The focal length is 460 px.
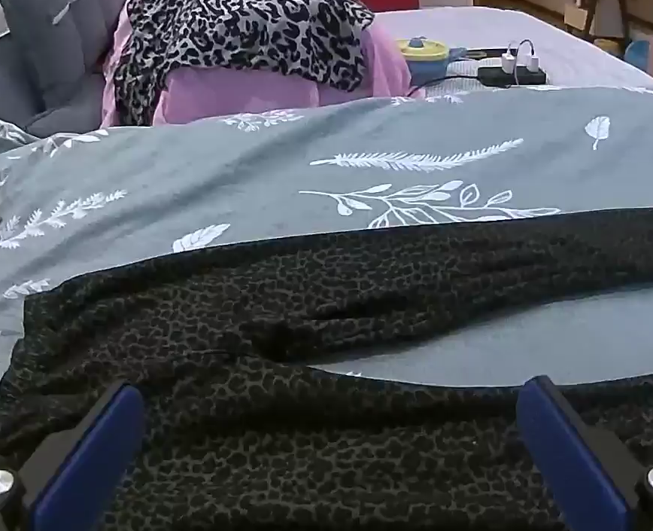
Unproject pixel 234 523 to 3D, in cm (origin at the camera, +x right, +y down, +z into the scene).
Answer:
(-5.9, 16.4, 25.8)

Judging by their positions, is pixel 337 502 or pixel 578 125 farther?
pixel 578 125

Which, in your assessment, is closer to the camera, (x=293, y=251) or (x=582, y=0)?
(x=293, y=251)

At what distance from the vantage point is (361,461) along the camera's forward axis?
0.977ft

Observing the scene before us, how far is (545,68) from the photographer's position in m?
1.391

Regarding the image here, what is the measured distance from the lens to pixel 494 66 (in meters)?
1.353

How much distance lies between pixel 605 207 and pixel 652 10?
10.245ft

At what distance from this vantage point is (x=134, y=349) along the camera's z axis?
39.5 cm

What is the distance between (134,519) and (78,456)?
0.780 feet

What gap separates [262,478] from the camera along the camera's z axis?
29.2 cm

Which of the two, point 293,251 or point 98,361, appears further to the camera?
point 293,251

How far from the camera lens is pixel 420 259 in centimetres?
46.3

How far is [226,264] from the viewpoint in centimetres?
48.1

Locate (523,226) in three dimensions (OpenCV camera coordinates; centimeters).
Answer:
(22.0, -4.3, 48.5)

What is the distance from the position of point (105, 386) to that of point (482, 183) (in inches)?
19.56

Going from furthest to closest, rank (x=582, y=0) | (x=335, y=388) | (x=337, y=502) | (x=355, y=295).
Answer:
(x=582, y=0)
(x=355, y=295)
(x=335, y=388)
(x=337, y=502)

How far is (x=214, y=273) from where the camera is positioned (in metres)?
0.475

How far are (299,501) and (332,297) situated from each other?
21.2cm

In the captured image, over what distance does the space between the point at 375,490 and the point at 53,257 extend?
1.538ft

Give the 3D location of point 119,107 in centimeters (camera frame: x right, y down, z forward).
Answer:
(-56.5, -42.7, 112.6)

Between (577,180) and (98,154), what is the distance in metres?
0.739

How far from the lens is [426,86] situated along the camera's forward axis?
1322 millimetres

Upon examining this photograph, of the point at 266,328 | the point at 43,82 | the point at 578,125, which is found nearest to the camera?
the point at 266,328
